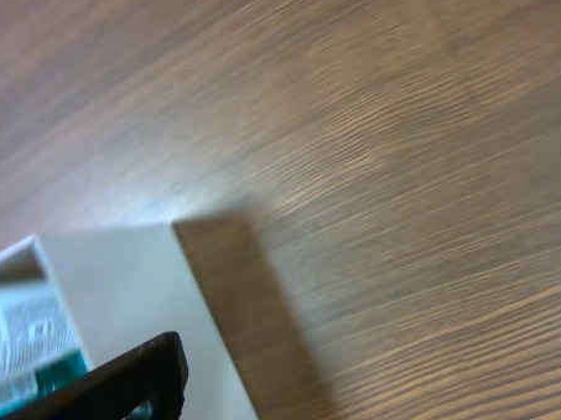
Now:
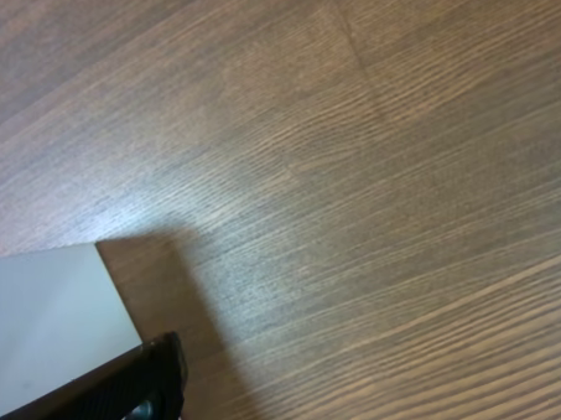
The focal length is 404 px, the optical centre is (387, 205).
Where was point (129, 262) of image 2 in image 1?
[205, 243]
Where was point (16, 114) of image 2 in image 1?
[100, 95]
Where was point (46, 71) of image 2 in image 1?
[131, 53]
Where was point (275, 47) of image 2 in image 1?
[363, 29]
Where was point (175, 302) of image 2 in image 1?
[250, 285]
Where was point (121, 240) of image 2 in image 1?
[198, 221]
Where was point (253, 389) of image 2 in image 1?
[328, 376]
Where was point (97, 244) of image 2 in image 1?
[173, 224]
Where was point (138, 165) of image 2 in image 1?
[218, 146]
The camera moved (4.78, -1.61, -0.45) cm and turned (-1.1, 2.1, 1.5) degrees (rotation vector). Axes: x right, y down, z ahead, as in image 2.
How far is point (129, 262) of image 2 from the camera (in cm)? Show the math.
Match in image 1: (205, 243)
Lens distortion: small
Corrected for the turn = (205, 243) rotated by (1.1, -2.1, -1.5) degrees = (188, 241)
Disparity in x = 188 - 129 = 59 px
Pixels from centre = 188 - 387 = -199 px
Depth = (focal length · move right - pixels from centre · move ahead) / disparity = (404 · 4.78 - (-199) · (-0.45)) / 59 = (1931.12 - 89.55) / 59 = 1841.57 / 59 = 31.2 cm
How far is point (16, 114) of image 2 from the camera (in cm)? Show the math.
Match in image 1: (100, 95)
Lens distortion: small
Corrected for the turn = (100, 95) rotated by (1.1, -2.1, -1.5) degrees = (72, 91)
Disparity in x = 72 - 16 = 56 px
Pixels from centre = 72 - 387 = -315 px
Depth = (focal length · move right - pixels from centre · move ahead) / disparity = (404 · 4.78 - (-315) · (-0.45)) / 56 = (1931.12 - 141.75) / 56 = 1789.37 / 56 = 32.0 cm
